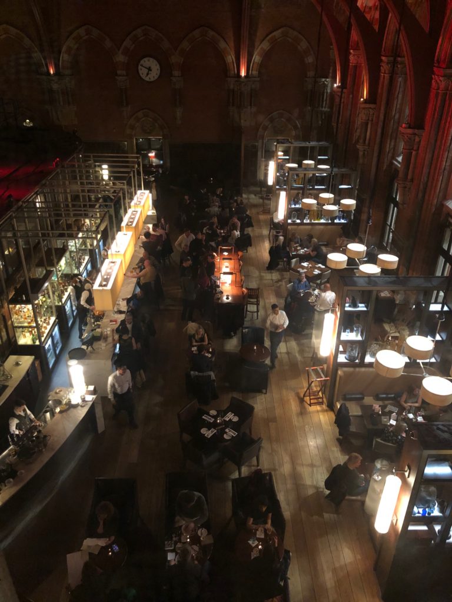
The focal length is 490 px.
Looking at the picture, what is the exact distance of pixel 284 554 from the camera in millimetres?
5301

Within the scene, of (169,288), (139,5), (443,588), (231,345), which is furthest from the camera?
(139,5)

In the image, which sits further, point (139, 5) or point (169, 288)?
point (139, 5)

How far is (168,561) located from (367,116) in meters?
11.5

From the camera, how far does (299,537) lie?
6.05 m

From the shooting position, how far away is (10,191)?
33.4 ft

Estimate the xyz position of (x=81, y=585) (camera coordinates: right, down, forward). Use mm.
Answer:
(-1407, 2776, 4781)

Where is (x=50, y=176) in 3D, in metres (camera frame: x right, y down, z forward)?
(-3.47, -2.48, 9.74)

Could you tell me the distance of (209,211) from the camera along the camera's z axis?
1423 cm

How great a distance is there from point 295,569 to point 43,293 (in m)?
6.31

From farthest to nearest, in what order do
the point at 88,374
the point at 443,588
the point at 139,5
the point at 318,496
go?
the point at 139,5 > the point at 88,374 > the point at 318,496 > the point at 443,588

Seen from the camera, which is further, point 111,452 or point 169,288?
point 169,288

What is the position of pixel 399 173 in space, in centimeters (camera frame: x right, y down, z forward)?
(351, -258, 994)

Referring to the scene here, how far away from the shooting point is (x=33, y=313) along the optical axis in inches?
332

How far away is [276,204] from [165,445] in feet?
34.9

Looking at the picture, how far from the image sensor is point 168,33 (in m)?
17.1

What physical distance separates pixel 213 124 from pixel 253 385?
13.1m

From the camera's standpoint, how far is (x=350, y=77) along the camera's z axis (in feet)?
49.2

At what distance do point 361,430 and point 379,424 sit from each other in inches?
12.8

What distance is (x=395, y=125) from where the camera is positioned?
11930mm

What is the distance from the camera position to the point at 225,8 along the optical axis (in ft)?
54.5

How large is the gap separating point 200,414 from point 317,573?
2.50 m

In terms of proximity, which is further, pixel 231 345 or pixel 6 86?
pixel 6 86
